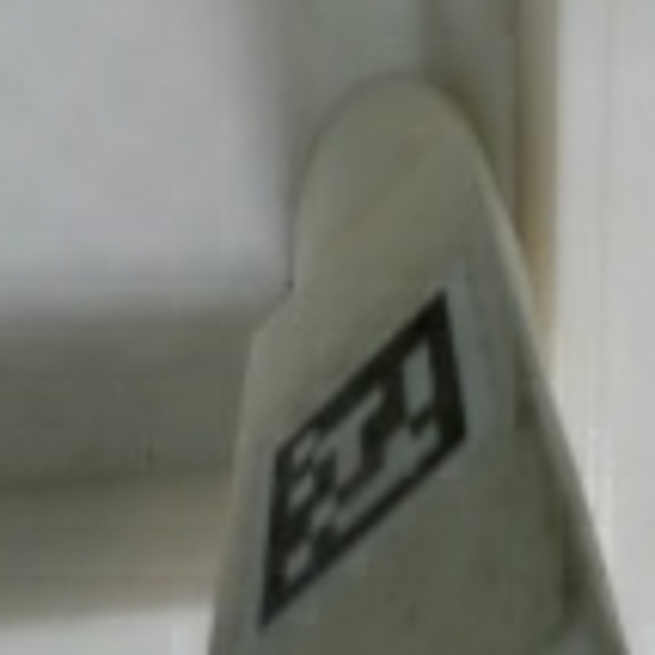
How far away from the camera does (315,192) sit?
0.476 ft

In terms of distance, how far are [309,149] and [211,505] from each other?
35 millimetres

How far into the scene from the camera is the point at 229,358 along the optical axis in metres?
0.157

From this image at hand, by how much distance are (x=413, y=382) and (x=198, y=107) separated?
0.064 m

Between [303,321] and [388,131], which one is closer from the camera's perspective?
[303,321]

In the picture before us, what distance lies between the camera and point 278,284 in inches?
6.07

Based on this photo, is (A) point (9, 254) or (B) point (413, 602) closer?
(B) point (413, 602)

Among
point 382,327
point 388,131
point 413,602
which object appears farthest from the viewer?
point 388,131

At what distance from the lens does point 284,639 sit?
8.1cm

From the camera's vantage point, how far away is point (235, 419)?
0.159m

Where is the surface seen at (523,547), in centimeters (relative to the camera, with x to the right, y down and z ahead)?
(1.4, 0.9, 7.0)

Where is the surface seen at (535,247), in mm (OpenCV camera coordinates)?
(30, -6, 136)

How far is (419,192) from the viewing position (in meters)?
0.126

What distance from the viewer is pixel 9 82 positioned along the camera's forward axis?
0.146 meters

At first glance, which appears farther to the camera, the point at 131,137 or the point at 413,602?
the point at 131,137

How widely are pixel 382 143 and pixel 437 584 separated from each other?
2.79 inches

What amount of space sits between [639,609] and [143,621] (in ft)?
0.235

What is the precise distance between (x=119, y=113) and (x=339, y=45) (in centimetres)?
3.4

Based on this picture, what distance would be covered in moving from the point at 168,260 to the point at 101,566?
0.029 meters

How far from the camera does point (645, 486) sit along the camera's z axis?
0.135m

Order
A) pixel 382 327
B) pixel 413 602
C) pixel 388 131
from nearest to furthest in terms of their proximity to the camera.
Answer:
pixel 413 602 → pixel 382 327 → pixel 388 131

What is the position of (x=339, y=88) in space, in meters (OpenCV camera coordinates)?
(0.002, -0.021, 0.148)

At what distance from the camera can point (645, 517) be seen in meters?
0.136
